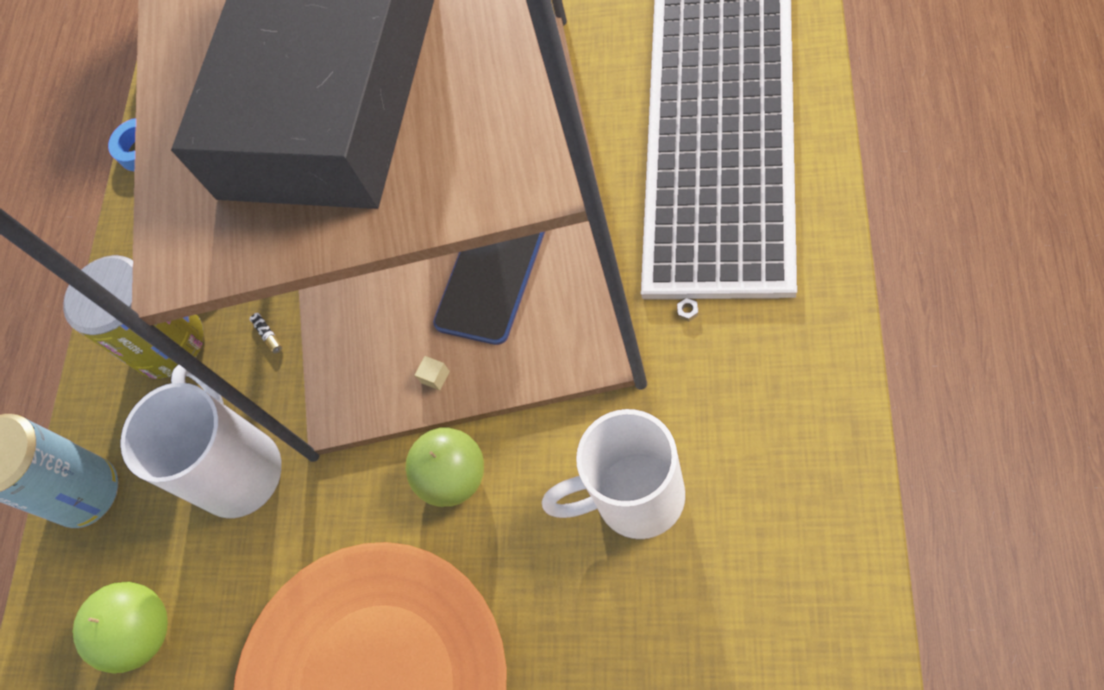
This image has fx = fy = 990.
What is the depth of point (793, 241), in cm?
84.6
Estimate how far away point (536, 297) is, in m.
0.871
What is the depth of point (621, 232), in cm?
89.6
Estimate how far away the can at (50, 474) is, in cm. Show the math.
Physical size ≈ 6.7 cm
Edge pixels: (35, 515), (64, 438)
Apparent size = √((64 − 35)² + (515 − 438)²) = 82 px
Distance from the camera = focal length × physical size / apparent size = 990 × 6.7 / 82 = 80.9 cm
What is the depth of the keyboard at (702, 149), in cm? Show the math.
Physical size ≈ 12.9 cm
Edge pixels: (648, 149), (793, 149)
Apparent size = 793 − 648 = 145 px
Distance from the camera = focal length × physical size / apparent size = 990 × 12.9 / 145 = 88.1 cm
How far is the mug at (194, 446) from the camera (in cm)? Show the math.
Physical size ≈ 13.4 cm
Edge pixels: (136, 404), (266, 499)
Apparent size = √((266 − 136)² + (499 − 404)²) = 161 px
Distance from the camera = focal length × physical size / apparent size = 990 × 13.4 / 161 = 82.4 cm
